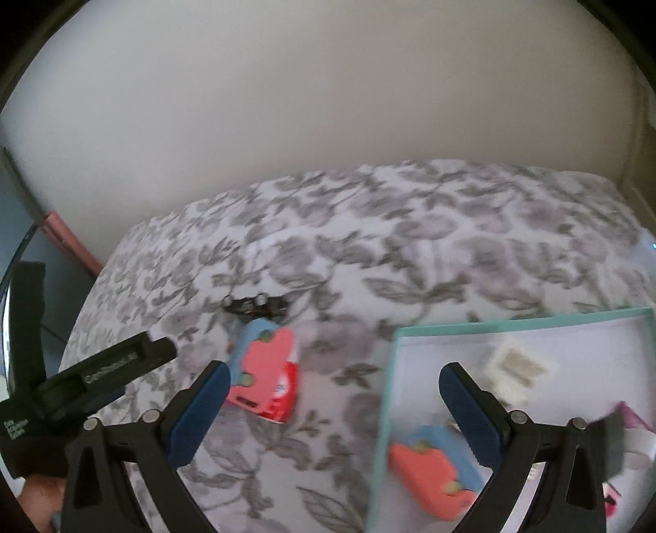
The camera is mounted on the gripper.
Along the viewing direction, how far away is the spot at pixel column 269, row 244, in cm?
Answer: Close to 31.5cm.
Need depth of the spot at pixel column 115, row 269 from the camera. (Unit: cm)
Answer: The depth is 48.9cm.
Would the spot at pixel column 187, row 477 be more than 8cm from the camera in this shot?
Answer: Yes
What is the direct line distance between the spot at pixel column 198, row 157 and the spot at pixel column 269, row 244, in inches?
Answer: Approximately 13.0in.
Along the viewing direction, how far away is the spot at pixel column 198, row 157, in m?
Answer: Somewhere near 0.435m.
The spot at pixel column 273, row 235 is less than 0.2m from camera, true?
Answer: No
